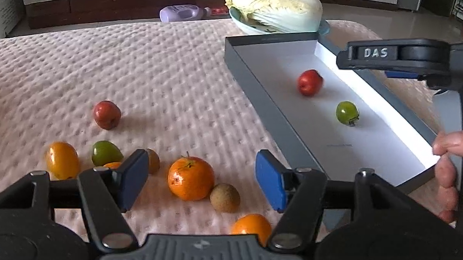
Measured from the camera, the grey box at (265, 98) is 310 mm away.
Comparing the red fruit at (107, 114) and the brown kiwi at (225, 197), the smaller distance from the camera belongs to the brown kiwi.
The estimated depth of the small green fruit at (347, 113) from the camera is 312 mm.
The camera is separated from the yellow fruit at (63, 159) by 236 mm.
